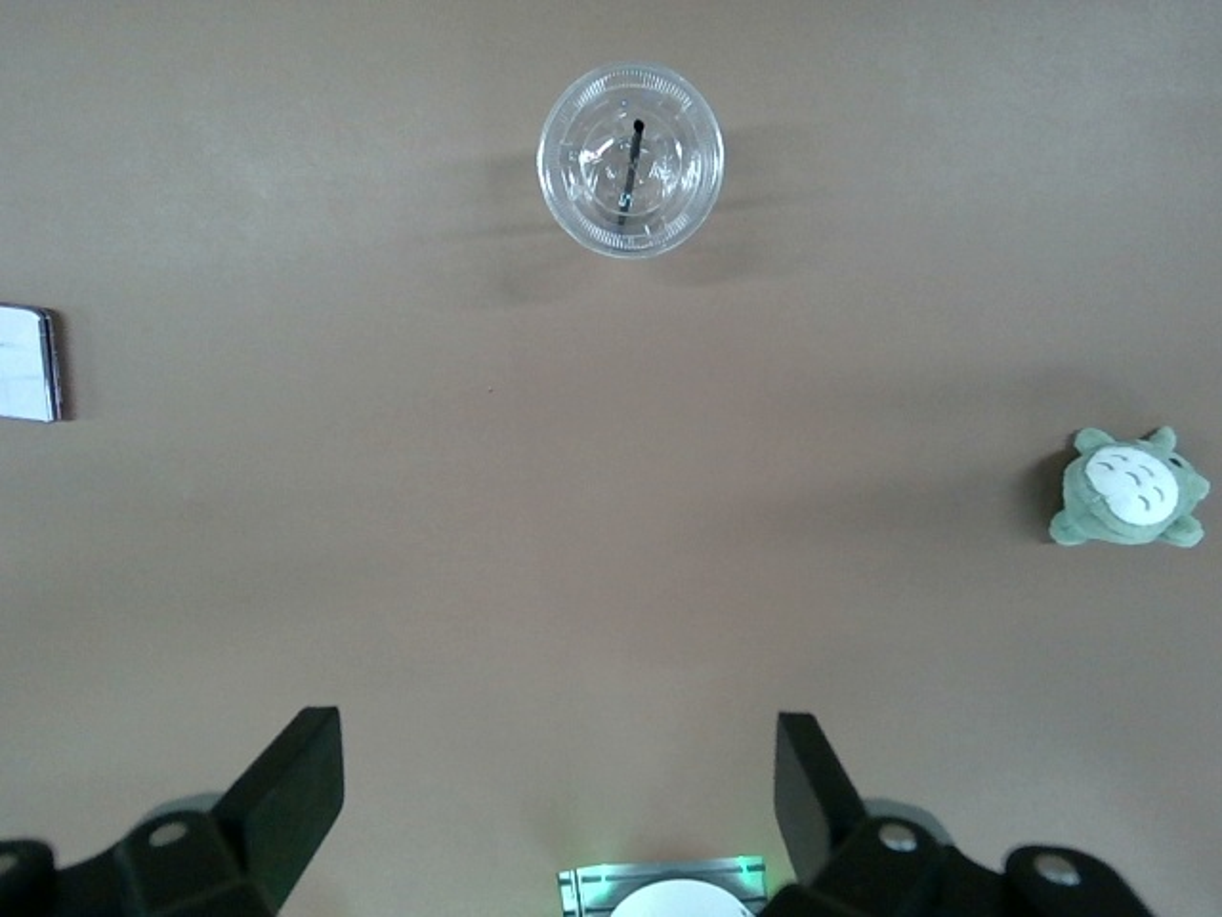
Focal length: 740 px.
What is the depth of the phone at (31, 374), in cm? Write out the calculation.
Physical size: about 8.7 cm
Opposite edges: (31, 308), (31, 421)
Size in pixels = 421 - 308 = 113 px
Depth = focal length * physical size / size in pixels = 740 * 8.7 / 113 = 57.0 cm
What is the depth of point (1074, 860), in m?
0.096
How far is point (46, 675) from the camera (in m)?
0.642
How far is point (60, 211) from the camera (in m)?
0.533
